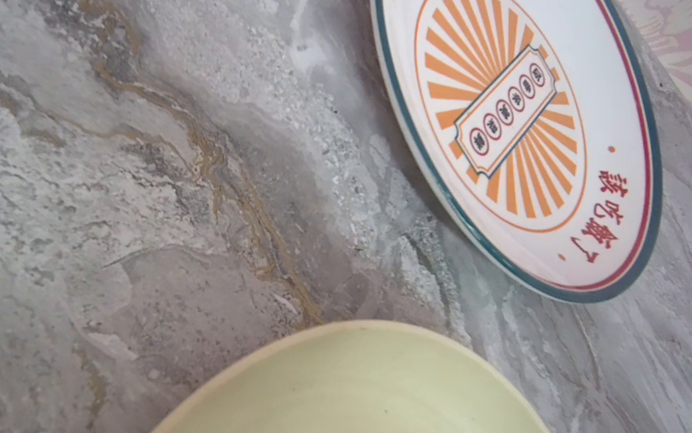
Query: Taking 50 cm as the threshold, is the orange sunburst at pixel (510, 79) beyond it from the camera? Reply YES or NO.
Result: NO
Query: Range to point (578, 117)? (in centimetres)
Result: About 30.1 cm
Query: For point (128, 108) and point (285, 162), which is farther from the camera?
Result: Point (285, 162)
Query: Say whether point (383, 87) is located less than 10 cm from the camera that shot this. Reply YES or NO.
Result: NO
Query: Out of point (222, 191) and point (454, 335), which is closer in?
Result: Point (222, 191)
